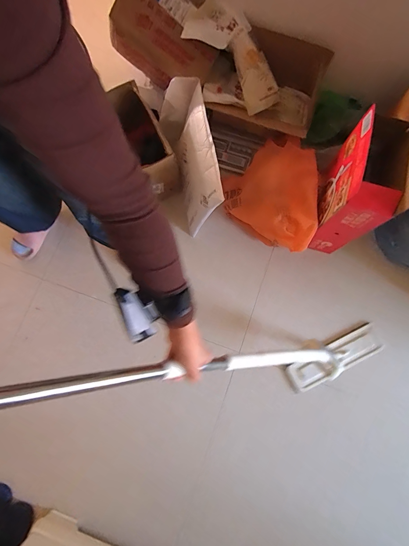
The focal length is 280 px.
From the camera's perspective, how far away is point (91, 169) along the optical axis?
0.246 meters

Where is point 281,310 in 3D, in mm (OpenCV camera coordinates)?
(283, 136, 1041)

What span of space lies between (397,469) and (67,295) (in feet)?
4.056

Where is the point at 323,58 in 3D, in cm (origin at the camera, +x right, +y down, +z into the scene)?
(37.5, -67.6, 89.6)

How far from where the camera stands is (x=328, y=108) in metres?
1.089

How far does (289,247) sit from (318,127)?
604 mm

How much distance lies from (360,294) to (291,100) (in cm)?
73.7

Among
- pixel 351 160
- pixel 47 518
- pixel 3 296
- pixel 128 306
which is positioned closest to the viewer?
pixel 128 306

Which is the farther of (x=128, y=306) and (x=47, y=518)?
(x=47, y=518)

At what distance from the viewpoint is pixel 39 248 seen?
1068mm

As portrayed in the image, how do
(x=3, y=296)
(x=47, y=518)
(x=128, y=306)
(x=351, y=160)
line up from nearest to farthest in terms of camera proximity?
(x=128, y=306) < (x=351, y=160) < (x=47, y=518) < (x=3, y=296)

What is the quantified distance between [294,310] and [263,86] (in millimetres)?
745

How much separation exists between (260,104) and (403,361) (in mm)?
954

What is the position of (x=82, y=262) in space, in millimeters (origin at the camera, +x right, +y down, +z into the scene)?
(-470, -40, 1092)

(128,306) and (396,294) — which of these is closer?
(128,306)

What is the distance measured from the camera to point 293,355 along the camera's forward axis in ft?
2.237

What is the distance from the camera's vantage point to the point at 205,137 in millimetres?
860

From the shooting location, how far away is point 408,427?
897 mm

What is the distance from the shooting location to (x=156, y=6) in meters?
0.829

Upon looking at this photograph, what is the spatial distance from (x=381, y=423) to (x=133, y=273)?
39.41 inches

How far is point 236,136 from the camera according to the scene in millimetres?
1083

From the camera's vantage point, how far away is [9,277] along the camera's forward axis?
1117 millimetres

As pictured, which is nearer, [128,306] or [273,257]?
[128,306]
